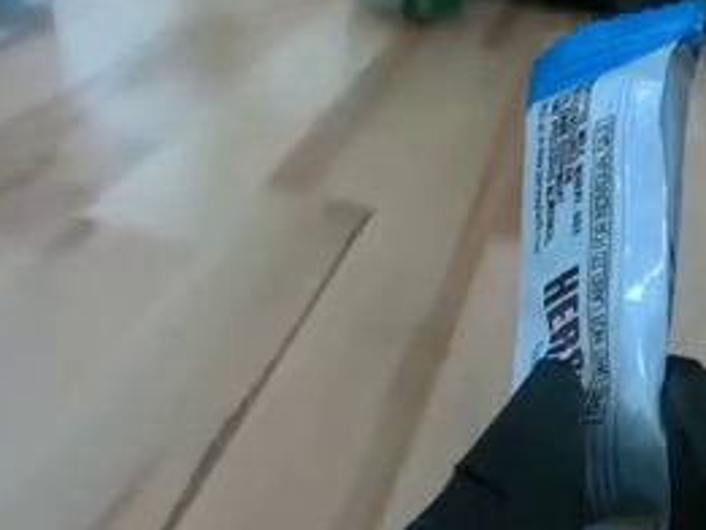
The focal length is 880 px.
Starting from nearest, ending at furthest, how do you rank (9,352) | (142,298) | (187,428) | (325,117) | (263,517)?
(263,517) < (187,428) < (9,352) < (142,298) < (325,117)

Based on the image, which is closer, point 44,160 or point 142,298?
point 142,298

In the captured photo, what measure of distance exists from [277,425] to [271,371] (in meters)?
0.021

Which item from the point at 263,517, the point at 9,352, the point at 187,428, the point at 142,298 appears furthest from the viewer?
the point at 142,298

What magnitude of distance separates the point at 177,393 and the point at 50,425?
3.0 cm

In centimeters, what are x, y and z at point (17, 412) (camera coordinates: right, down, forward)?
(-8.1, 3.6, 23.9)

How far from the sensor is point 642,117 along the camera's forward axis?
113 millimetres

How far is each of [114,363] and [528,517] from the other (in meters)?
0.203

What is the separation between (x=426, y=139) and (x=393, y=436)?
0.568 ft

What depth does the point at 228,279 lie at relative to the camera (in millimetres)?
288

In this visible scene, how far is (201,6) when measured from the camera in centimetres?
48.1

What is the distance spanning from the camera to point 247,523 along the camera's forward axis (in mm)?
211

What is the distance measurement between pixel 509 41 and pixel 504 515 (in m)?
0.442

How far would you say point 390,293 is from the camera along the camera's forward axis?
285 millimetres

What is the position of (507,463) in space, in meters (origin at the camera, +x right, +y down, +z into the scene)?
(0.013, 0.017, 0.076)

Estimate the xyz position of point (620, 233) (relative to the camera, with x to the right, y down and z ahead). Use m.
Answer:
(0.034, -0.004, 0.108)

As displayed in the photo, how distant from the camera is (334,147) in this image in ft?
1.197

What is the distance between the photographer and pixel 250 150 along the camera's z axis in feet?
1.174

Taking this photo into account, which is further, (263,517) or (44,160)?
(44,160)

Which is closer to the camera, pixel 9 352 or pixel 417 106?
pixel 9 352

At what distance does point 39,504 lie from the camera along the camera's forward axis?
215 mm

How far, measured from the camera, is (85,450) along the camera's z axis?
22.9 cm
